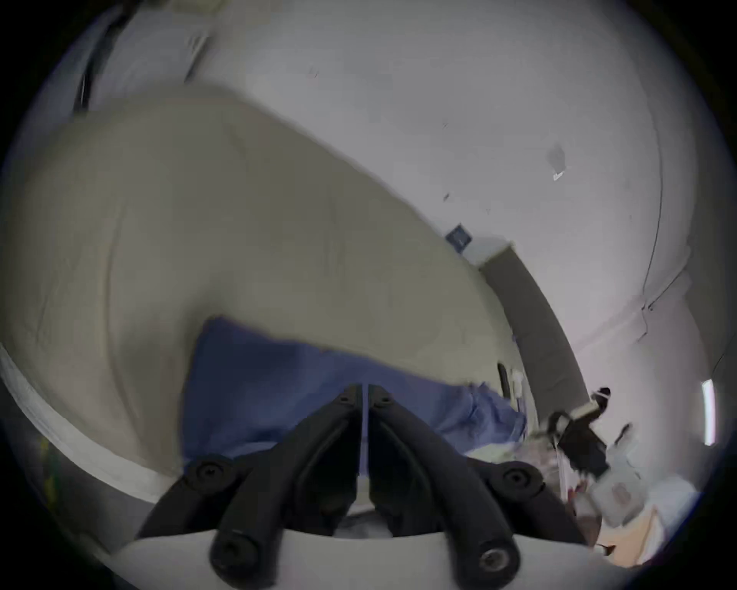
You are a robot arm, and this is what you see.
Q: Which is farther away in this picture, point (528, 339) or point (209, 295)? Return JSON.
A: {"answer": "point (528, 339)"}
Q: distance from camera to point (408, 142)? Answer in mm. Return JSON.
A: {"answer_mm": 893}
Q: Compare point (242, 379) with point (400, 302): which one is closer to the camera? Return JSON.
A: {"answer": "point (242, 379)"}
